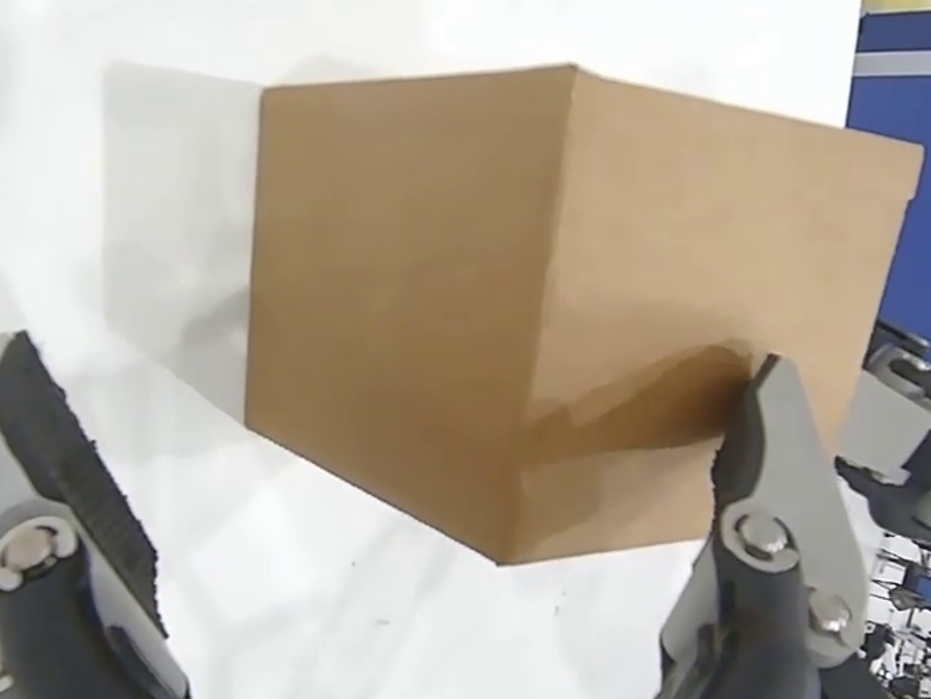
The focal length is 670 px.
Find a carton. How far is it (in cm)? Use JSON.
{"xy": [551, 322], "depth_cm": 10.3}
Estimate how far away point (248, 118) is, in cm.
14.8
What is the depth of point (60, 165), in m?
0.122
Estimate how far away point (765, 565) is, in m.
0.083
